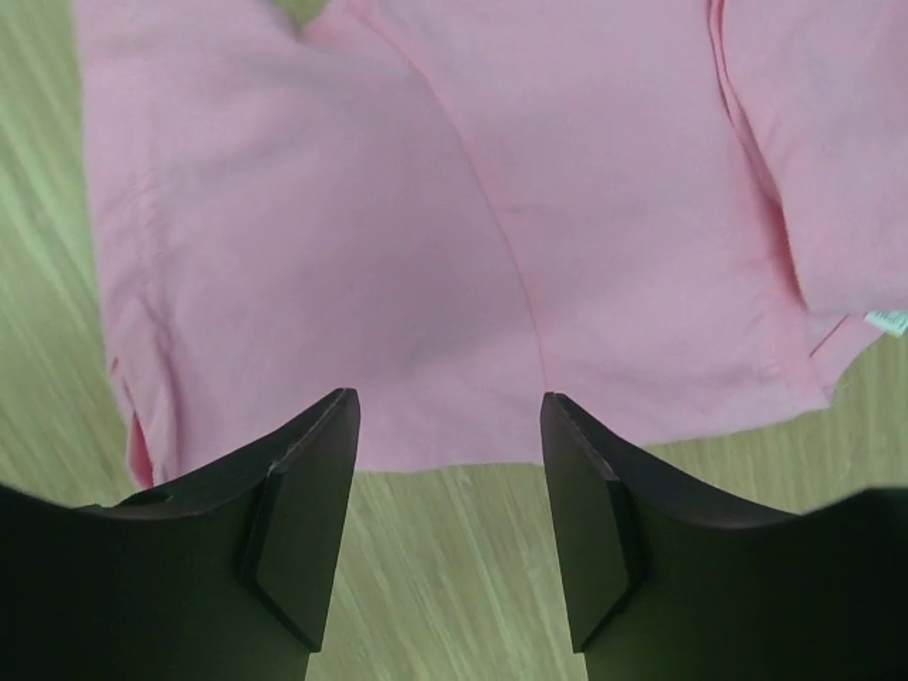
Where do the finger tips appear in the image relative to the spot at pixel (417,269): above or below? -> below
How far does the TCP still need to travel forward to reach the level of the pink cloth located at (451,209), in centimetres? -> 10.0 centimetres
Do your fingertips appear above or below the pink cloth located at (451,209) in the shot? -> below
